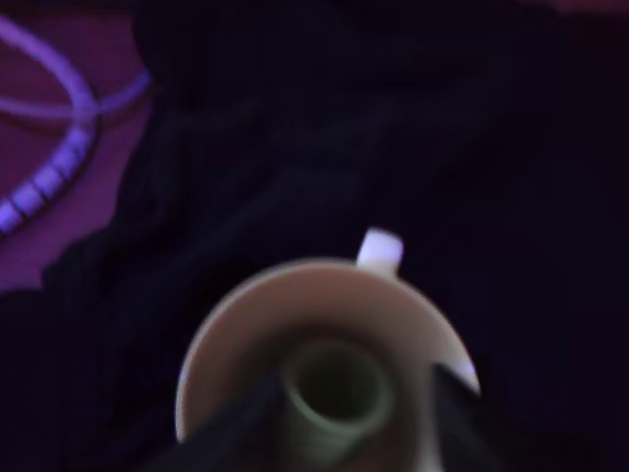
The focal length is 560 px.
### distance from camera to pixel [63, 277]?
The camera is 198 mm from pixel [63, 277].

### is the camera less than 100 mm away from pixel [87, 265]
No.

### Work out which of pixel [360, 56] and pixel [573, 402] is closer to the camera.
It looks like pixel [573, 402] is nearer.

